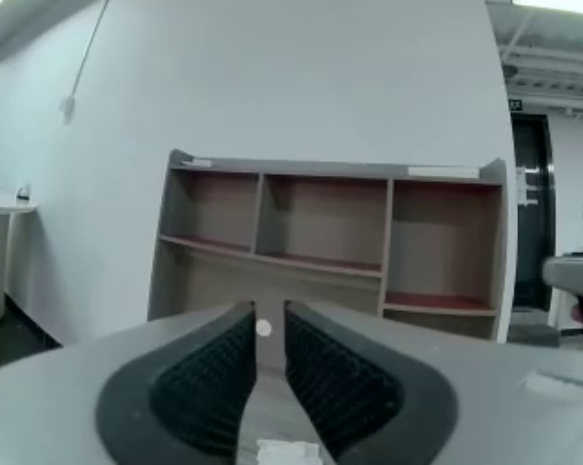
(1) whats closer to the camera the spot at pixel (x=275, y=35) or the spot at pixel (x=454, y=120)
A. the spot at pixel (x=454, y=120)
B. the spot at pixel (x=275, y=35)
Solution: A.
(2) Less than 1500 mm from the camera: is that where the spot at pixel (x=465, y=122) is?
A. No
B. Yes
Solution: B.
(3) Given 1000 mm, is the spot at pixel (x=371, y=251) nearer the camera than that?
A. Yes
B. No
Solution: A.
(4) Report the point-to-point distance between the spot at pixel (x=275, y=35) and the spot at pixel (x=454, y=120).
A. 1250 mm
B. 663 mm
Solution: B.
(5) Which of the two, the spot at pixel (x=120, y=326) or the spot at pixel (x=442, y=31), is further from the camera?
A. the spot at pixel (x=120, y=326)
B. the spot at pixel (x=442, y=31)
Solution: A.
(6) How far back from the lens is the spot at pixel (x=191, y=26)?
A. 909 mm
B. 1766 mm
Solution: A.
